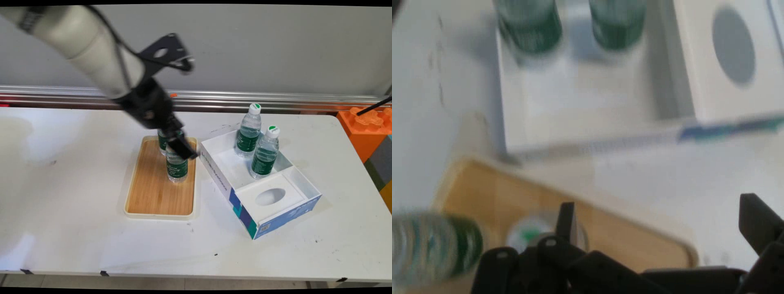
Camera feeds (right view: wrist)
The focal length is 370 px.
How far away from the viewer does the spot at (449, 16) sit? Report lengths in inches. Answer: 19.8 inches
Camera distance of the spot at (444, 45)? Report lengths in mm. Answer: 493 millimetres
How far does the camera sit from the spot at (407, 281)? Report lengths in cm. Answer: 29.6 centimetres
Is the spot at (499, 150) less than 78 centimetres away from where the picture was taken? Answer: yes
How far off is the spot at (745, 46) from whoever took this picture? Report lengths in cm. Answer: 39.7 centimetres
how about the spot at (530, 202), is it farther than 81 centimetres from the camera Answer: no
